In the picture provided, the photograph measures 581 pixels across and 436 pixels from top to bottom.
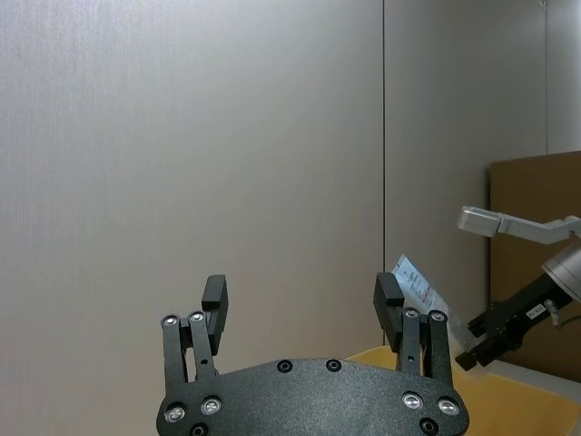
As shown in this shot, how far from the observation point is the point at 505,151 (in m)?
1.040

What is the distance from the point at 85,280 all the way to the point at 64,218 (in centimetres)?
6.4

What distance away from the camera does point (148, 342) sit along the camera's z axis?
1.278 feet

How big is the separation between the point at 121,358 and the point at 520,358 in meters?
0.888

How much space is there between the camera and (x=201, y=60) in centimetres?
43.4

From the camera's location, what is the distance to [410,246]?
723mm

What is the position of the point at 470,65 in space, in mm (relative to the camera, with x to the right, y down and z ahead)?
(455, -385, 889)

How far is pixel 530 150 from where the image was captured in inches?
46.51

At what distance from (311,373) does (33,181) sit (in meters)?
0.327

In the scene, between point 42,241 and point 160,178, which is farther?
point 160,178

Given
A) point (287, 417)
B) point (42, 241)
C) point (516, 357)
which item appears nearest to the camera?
point (287, 417)

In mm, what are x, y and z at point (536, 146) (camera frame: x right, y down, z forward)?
(851, -251, 1221)

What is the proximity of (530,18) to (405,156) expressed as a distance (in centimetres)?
89.4

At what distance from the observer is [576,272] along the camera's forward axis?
39.1 centimetres

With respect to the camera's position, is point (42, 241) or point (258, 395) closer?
point (258, 395)

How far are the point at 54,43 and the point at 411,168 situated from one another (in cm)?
61.3

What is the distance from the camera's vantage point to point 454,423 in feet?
0.344

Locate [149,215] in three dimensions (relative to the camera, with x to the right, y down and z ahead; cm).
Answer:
(-15.4, -0.4, 39.3)

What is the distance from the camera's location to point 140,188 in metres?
0.386

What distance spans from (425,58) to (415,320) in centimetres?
75.1

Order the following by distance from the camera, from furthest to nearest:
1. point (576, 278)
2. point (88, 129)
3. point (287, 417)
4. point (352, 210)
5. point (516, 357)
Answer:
1. point (516, 357)
2. point (352, 210)
3. point (576, 278)
4. point (88, 129)
5. point (287, 417)

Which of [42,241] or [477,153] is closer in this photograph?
[42,241]

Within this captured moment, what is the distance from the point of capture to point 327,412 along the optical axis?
111mm
